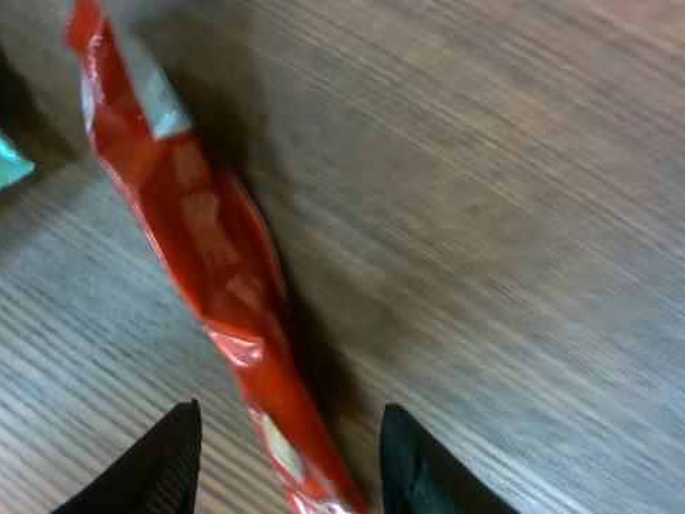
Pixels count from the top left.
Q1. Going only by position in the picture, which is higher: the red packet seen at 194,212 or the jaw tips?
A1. the red packet seen at 194,212

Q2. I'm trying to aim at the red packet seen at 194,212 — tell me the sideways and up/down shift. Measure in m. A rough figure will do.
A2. left: 0.02; up: 0.04

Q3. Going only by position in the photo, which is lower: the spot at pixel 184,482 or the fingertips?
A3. the spot at pixel 184,482

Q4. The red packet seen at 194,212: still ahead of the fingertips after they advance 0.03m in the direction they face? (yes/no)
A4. no

